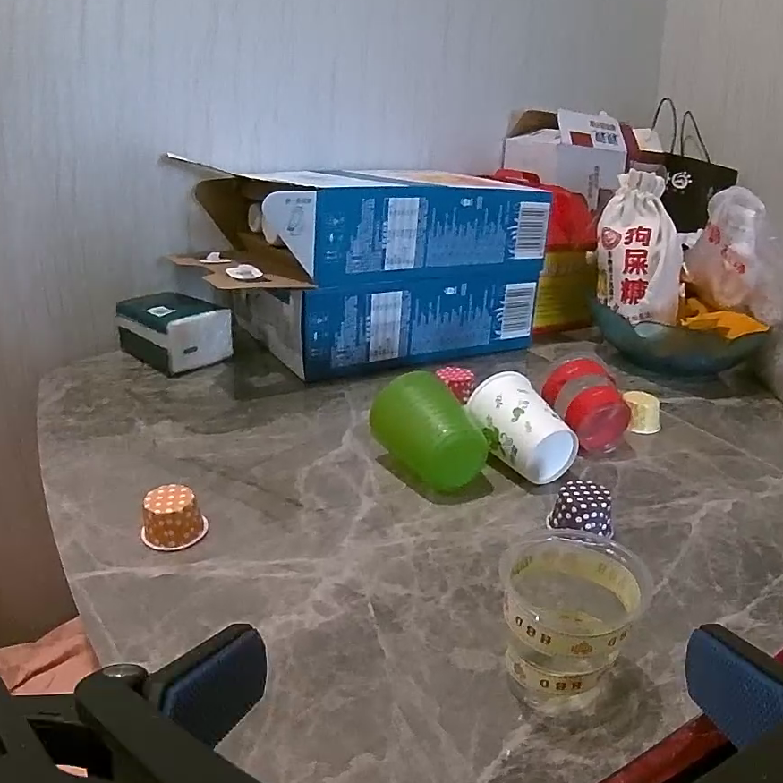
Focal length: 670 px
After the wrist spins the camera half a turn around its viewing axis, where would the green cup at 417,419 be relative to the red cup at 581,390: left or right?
Right.
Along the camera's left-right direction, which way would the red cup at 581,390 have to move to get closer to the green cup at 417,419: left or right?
Left.
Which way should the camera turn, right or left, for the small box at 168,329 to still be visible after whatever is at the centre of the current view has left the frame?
Left.
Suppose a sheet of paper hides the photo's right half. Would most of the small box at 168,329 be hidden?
No.
